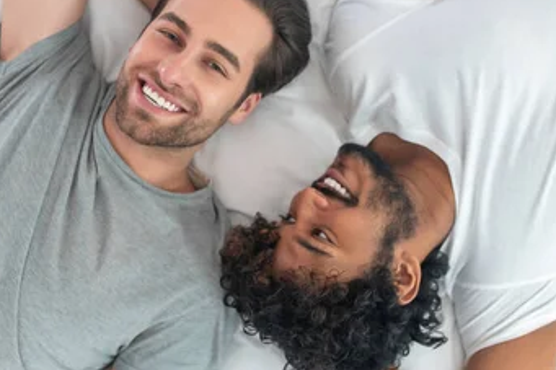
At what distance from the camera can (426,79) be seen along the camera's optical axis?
3.99 ft

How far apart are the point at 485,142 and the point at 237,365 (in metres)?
0.54

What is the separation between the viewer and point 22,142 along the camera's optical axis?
3.85ft

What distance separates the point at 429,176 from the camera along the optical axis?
121cm

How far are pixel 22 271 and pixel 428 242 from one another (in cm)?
62

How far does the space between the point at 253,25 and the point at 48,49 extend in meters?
0.34

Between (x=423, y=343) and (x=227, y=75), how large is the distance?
1.68 ft

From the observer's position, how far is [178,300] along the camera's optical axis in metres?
1.15

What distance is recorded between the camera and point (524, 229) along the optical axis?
116 cm

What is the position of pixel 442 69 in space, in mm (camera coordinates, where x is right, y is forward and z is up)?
(260, 1203, 183)

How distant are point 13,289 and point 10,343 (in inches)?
3.1

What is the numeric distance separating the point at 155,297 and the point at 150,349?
0.28 ft

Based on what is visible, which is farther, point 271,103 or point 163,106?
point 271,103

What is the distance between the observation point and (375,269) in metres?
1.11

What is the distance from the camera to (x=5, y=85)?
1.21 meters

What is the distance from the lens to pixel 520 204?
1164mm

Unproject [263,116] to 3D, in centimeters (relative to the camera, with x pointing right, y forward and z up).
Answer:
(-3, 133, 12)

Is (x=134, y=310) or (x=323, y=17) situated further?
(x=323, y=17)

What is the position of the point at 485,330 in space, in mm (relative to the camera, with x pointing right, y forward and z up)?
(321, 1181, -225)

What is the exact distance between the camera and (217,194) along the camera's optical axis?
1316mm
